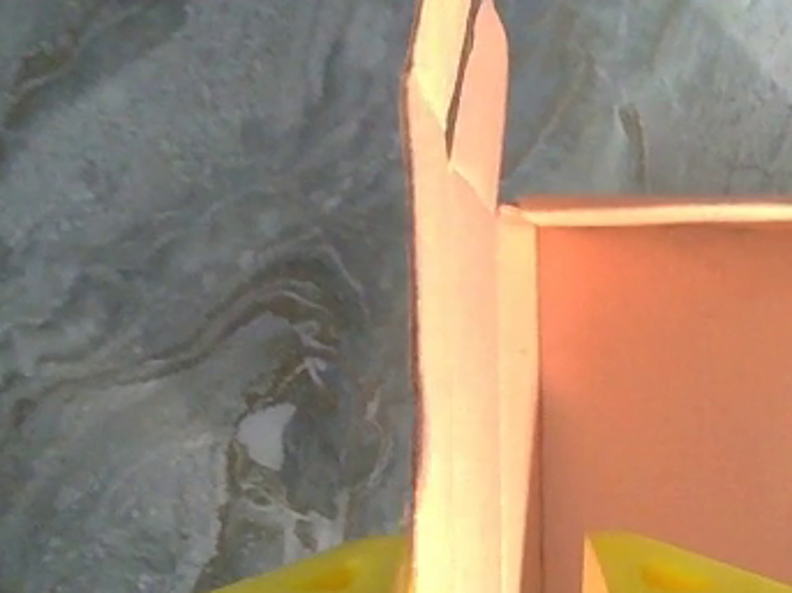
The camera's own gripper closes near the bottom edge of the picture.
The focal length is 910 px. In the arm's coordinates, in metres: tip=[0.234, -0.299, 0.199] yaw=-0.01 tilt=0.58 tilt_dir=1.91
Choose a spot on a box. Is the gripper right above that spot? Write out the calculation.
Box: pixel (703, 377)
Spot straight below the gripper: (629, 422)
Offset right in the image ≈ 0.021 m
Offset up in the image ≈ 0.013 m
Image right, in the arm's axes = (cos(yaw), sin(yaw)) = (cos(-0.01), sin(-0.01)) = (1.000, -0.010)
Image up, in the arm's axes = (-sin(yaw), cos(yaw)) = (0.010, 1.000)
Move = offset right × image right + offset up × image up = 0.021 × (1.000, -0.010) + 0.013 × (0.010, 1.000) = (0.021, 0.013) m
Goal = tip + move = (0.234, -0.299) + (0.021, 0.013) = (0.255, -0.286) m
Distance to move = √(0.021² + 0.013²) = 0.025 m
Lined up (within 0.02 m)? 0.025 ≥ 0.02, so no
